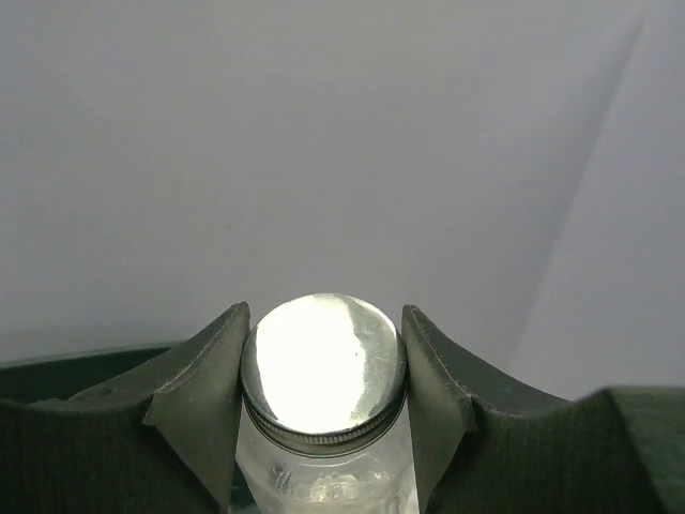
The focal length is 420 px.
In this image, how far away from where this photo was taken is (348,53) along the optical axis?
54.3 cm

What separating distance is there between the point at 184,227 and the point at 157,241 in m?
0.038

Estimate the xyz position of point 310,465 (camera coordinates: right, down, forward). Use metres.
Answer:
(-0.010, 0.058, 0.119)

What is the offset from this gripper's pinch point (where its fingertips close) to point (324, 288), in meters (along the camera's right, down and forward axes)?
(-0.027, 0.023, 0.521)

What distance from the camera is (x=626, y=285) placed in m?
0.701

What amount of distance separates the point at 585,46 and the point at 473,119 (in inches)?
9.42

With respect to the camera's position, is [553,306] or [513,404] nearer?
[513,404]

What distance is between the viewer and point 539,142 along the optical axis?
72.8 cm

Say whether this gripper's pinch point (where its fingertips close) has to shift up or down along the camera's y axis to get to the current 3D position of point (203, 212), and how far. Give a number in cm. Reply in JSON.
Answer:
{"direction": "up", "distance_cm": 8.4}

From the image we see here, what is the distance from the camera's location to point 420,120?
62.2cm

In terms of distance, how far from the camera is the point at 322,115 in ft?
1.846

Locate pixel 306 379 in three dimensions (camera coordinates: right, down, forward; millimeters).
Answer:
(-11, 33, 119)

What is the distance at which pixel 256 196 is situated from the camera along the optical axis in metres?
0.569

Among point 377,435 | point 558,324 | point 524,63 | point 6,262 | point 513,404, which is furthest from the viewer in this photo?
point 558,324

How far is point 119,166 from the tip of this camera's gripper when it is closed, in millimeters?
448

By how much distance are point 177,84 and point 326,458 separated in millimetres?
487

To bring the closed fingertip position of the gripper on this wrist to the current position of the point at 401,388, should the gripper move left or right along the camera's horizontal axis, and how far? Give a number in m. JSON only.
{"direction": "right", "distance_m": 0.023}

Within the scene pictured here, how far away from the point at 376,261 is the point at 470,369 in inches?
23.74

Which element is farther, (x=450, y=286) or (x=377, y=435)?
(x=450, y=286)

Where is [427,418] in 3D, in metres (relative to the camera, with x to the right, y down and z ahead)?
(0.019, 0.036, 0.097)

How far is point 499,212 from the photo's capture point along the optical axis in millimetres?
756

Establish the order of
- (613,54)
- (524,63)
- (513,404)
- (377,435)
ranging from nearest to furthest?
(513,404) → (377,435) → (524,63) → (613,54)

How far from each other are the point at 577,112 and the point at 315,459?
81.2 centimetres

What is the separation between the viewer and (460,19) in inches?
23.00

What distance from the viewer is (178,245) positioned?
55.3cm

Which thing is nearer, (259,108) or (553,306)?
(259,108)

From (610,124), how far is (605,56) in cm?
11.3
